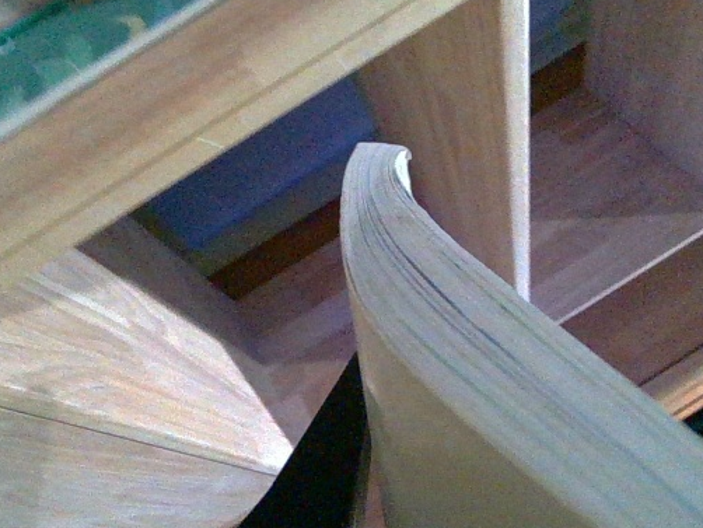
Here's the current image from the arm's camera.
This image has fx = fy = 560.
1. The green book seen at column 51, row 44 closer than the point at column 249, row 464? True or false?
True.
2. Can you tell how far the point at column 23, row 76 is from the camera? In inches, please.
About 9.7 inches.
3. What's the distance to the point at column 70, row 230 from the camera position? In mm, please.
About 238 millimetres.
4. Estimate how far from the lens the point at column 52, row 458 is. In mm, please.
About 384 millimetres.
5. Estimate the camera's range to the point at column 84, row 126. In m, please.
About 0.231 metres.
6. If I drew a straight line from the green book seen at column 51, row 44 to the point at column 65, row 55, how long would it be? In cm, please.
About 1.3 centimetres.
